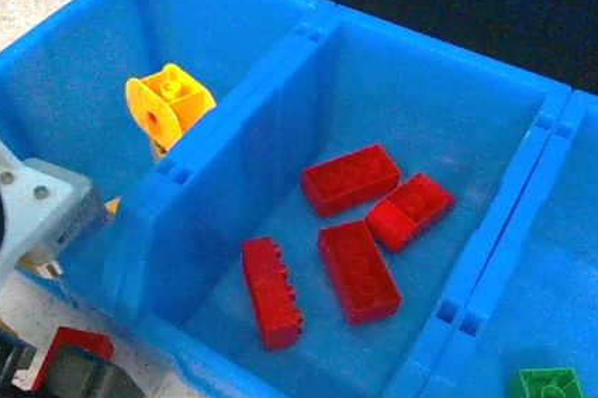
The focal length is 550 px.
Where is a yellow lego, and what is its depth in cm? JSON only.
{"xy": [168, 100], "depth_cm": 35.8}
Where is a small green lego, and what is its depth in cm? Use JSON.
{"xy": [546, 395], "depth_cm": 30.8}
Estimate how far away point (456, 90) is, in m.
0.340
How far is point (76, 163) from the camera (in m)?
0.424
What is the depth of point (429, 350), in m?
0.225
